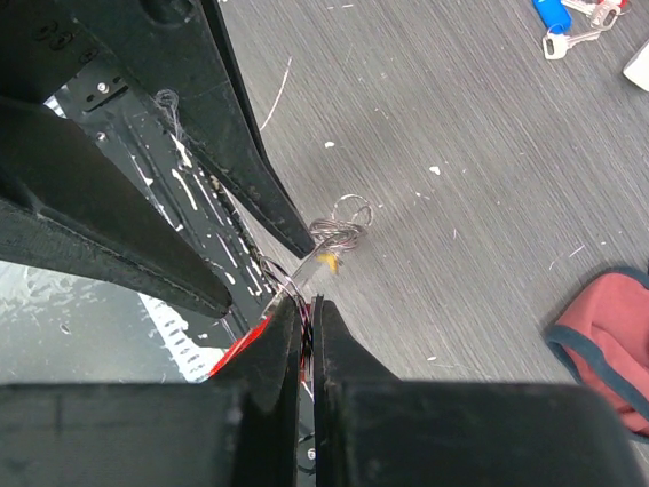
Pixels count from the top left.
Verify: the point at 191,343 has smaller depth from the camera than the point at 223,68. Reply YES or NO.
NO
Where along the depth axis is the point at 48,295, counting from the camera, in meters? Leave out the unit.
0.479
Say the depth of the point at 390,221. [meters] Leave out the unit.
0.444
Estimate, in the real 3D scene, the distance from the point at 5,298 to the point at 191,343. [meters] Leave out the unit.
0.221
What depth would a depth sensor at the camera report for the point at 571,247, in meters? Leave out the unit.
0.427
distance camera the point at 179,317
[meters] Leave out the unit.
0.464
Check whether the distance from the camera to the point at 5,298 is below 0.9 metres. Reply YES or NO.
YES
